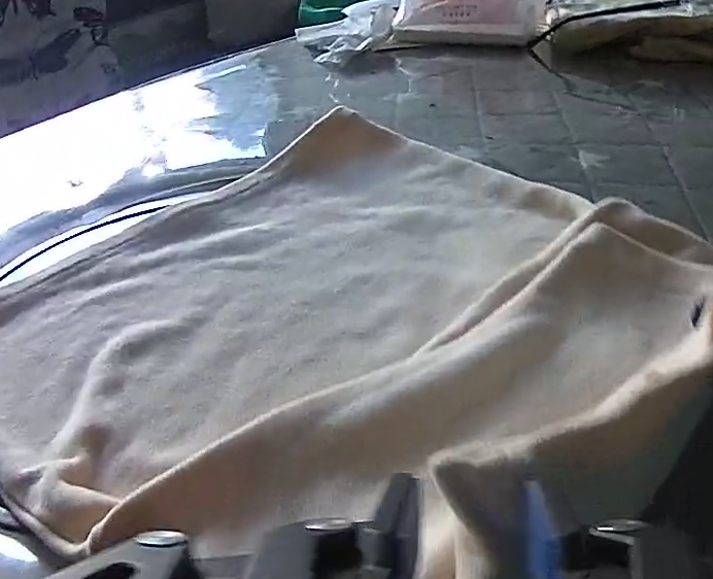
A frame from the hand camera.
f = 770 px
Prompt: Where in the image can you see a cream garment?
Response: 284,305

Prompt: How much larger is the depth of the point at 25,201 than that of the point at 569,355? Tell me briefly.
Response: 7.8 inches more distance.

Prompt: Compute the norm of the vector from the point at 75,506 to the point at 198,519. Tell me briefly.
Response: Close to 1.8 inches.

